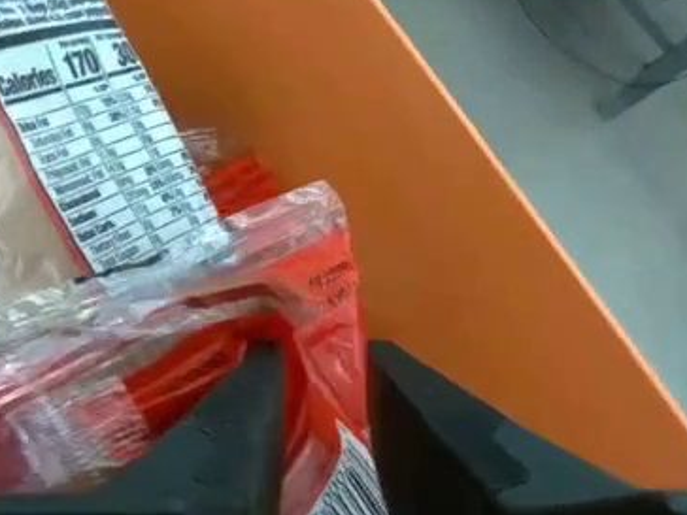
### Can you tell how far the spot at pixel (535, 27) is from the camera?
2.56m

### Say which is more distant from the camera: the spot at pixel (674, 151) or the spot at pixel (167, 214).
the spot at pixel (674, 151)

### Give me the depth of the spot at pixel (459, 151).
0.17m

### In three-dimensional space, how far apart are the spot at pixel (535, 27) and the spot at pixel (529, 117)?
0.55m

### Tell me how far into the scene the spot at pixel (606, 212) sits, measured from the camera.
2.25m

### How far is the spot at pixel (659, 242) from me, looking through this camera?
2.36m

